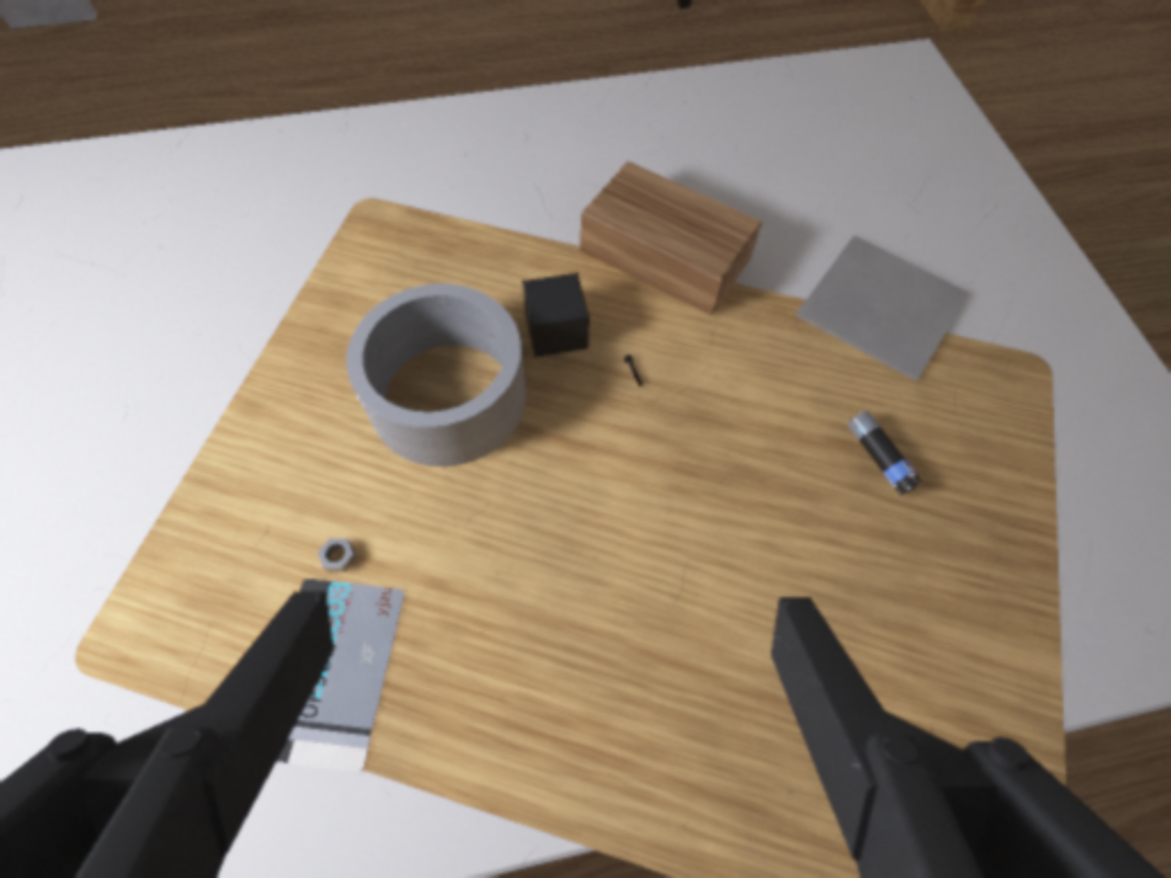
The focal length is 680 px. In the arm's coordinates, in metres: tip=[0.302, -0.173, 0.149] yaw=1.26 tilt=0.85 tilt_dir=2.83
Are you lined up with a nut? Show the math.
Nut: at (330, 549)
Where the gripper would land if lowered straight down: (564, 724)
Offset right in the image ≈ -0.125 m
Offset up in the image ≈ 0.084 m
Image right, in the arm's axes = (cos(yaw), sin(yaw)) = (cos(1.26), sin(1.26)) = (0.306, 0.952)
Image up, in the arm's axes = (-sin(yaw), cos(yaw)) = (-0.952, 0.306)
Move = offset right × image right + offset up × image up = -0.125 × (0.306, 0.952) + 0.084 × (-0.952, 0.306) = (-0.118, -0.093) m
Target = tip + move = (0.302, -0.173) + (-0.118, -0.093) = (0.184, -0.266) m
Distance to move = √((-0.118)² + (-0.093)²) = 0.150 m
Lined up (within 0.02 m)? 0.150 ≥ 0.02, so no
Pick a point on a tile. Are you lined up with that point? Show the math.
Tile: at (883, 307)
Where the gripper would land if lowered straight down: (564, 724)
Offset right in the image ≈ 0.203 m
Offset up in the image ≈ 0.251 m
Image right, in the arm's axes = (cos(yaw), sin(yaw)) = (cos(1.26), sin(1.26)) = (0.306, 0.952)
Image up, in the arm's axes = (-sin(yaw), cos(yaw)) = (-0.952, 0.306)
Move = offset right × image right + offset up × image up = 0.203 × (0.306, 0.952) + 0.251 × (-0.952, 0.306) = (-0.177, 0.270) m
Target = tip + move = (0.302, -0.173) + (-0.177, 0.270) = (0.125, 0.097) m
Distance to move = √((-0.177)² + 0.270²) = 0.323 m
Lined up (within 0.02 m)? 0.323 ≥ 0.02, so no
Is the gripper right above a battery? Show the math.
Battery: at (883, 453)
Where the gripper would land if lowered straight down: (564, 724)
Offset right in the image ≈ 0.176 m
Offset up in the image ≈ 0.141 m
Image right, in the arm's axes = (cos(yaw), sin(yaw)) = (cos(1.26), sin(1.26)) = (0.306, 0.952)
Image up, in the arm's axes = (-sin(yaw), cos(yaw)) = (-0.952, 0.306)
Move = offset right × image right + offset up × image up = 0.176 × (0.306, 0.952) + 0.141 × (-0.952, 0.306) = (-0.080, 0.211) m
Target = tip + move = (0.302, -0.173) + (-0.080, 0.211) = (0.222, 0.038) m
Distance to move = √((-0.080)² + 0.211²) = 0.226 m
Lined up (within 0.02 m)? 0.226 ≥ 0.02, so no
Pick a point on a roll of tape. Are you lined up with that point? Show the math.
Roll of tape: at (421, 332)
Where the gripper would land if lowered straight down: (564, 724)
Offset right in the image ≈ -0.089 m
Offset up in the image ≈ 0.215 m
Image right, in the arm's axes = (cos(yaw), sin(yaw)) = (cos(1.26), sin(1.26)) = (0.306, 0.952)
Image up, in the arm's axes = (-sin(yaw), cos(yaw)) = (-0.952, 0.306)
Move = offset right × image right + offset up × image up = -0.089 × (0.306, 0.952) + 0.215 × (-0.952, 0.306) = (-0.232, -0.019) m
Target = tip + move = (0.302, -0.173) + (-0.232, -0.019) = (0.070, -0.192) m
Distance to move = √((-0.232)² + (-0.019)²) = 0.233 m
Lined up (within 0.02 m)? 0.233 ≥ 0.02, so no
